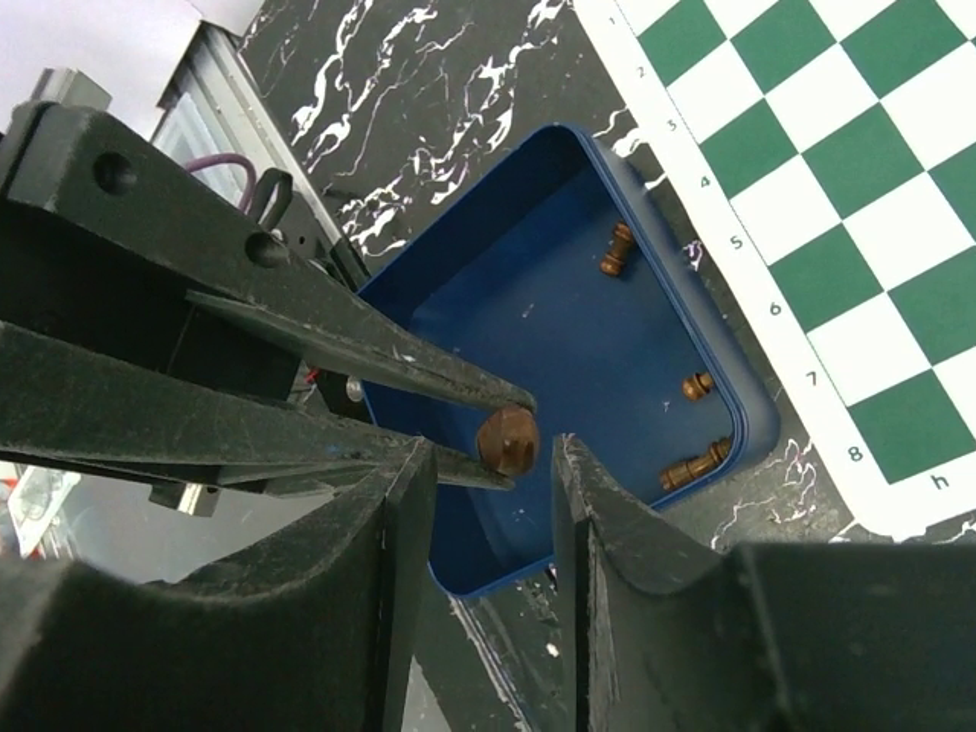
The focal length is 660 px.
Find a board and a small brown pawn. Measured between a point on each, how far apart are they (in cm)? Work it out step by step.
Board: at (911, 151), depth ≈ 27.9 cm
Small brown pawn: at (507, 441), depth ≈ 16.2 cm
Gap in the image plane ≈ 20.2 cm
Depth gap = 27.9 − 16.2 = 11.7 cm
Distance = √(gap in the image plane² + depth gap²) = √(20.2² + 11.7²) = 23.3 cm
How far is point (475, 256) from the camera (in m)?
0.40
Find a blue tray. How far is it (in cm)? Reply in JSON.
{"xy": [497, 288], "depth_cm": 39.8}
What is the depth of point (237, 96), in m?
0.57
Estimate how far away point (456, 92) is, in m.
0.42
